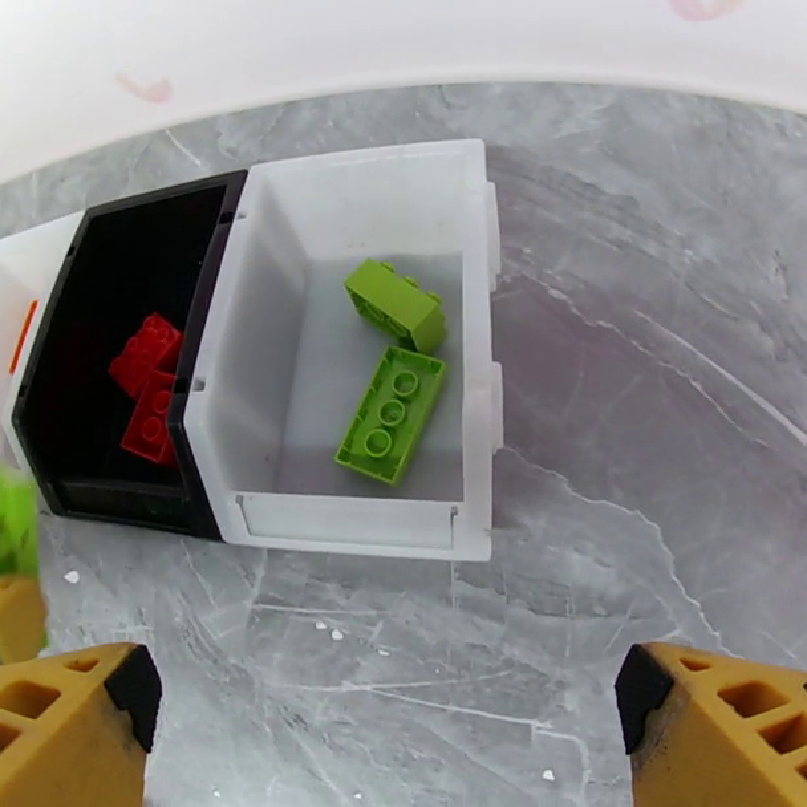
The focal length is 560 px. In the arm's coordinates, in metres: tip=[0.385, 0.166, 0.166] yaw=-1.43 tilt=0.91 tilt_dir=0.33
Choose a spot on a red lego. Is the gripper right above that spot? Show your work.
Red lego: pixel (153, 348)
Spot straight below the gripper: (471, 653)
Offset right in the image ≈ -0.172 m
Offset up in the image ≈ 0.164 m
Image right, in the arm's axes = (cos(yaw), sin(yaw)) = (cos(-1.43), sin(-1.43)) = (0.140, -0.990)
Image up, in the arm's axes = (-sin(yaw), cos(yaw)) = (0.990, 0.140)
Move = offset right * image right + offset up * image up = -0.172 * (0.140, -0.990) + 0.164 * (0.990, 0.140) = (0.138, 0.193) m
New position = tip + move = (0.385, 0.166) + (0.138, 0.193) = (0.523, 0.359) m
Length of the move = sqrt(0.138^2 + 0.193^2) = 0.237 m
Lined up (within 0.02 m)? 0.237 >= 0.02, so no
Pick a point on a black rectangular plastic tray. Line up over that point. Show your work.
Black rectangular plastic tray: pixel (145, 254)
Spot straight below the gripper: (471, 653)
Offset right in the image ≈ -0.185 m
Offset up in the image ≈ 0.227 m
Image right, in the arm's axes = (cos(yaw), sin(yaw)) = (cos(-1.43), sin(-1.43)) = (0.140, -0.990)
Image up, in the arm's axes = (-sin(yaw), cos(yaw)) = (0.990, 0.140)
Move = offset right * image right + offset up * image up = -0.185 * (0.140, -0.990) + 0.227 * (0.990, 0.140) = (0.199, 0.215) m
New position = tip + move = (0.385, 0.166) + (0.199, 0.215) = (0.584, 0.381) m
Length of the move = sqrt(0.199^2 + 0.215^2) = 0.293 m
Already lined up (within 0.02 m)? 0.293 >= 0.02, so no
